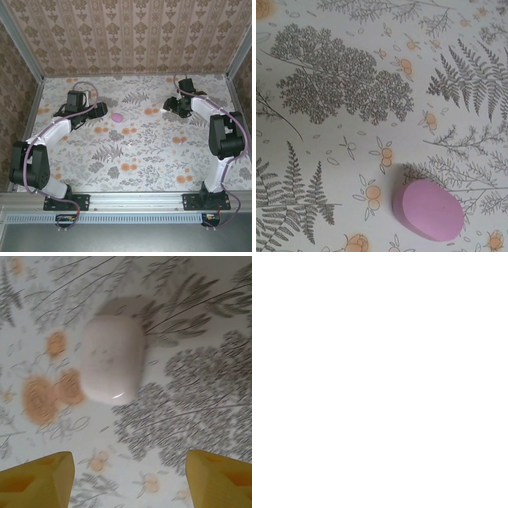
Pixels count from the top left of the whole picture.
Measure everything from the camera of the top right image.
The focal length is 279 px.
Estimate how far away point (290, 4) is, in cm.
24.0
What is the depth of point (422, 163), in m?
0.256
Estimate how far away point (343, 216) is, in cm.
21.5
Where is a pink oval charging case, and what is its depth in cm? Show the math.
Pixel: (429, 209)
Edge pixels: (397, 192), (462, 228)
Apparent size = sqrt((462 - 397)^2 + (228 - 192)^2) = 74 px
True size ≈ 6.1 cm
Distance from the camera = focal length * true size / apparent size = 279 * 6.1 / 74 = 23.0 cm
